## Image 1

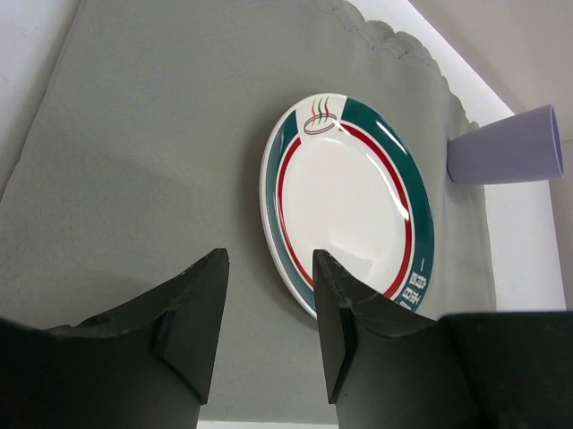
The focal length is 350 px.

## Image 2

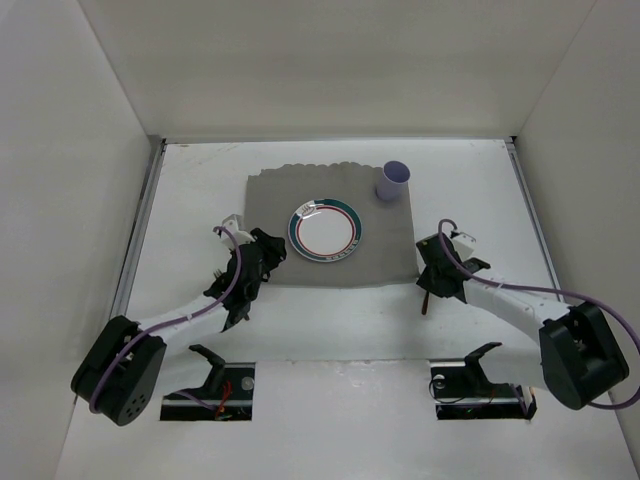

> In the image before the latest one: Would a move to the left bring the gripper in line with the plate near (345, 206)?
no
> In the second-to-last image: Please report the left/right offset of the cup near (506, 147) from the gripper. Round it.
right 24 centimetres
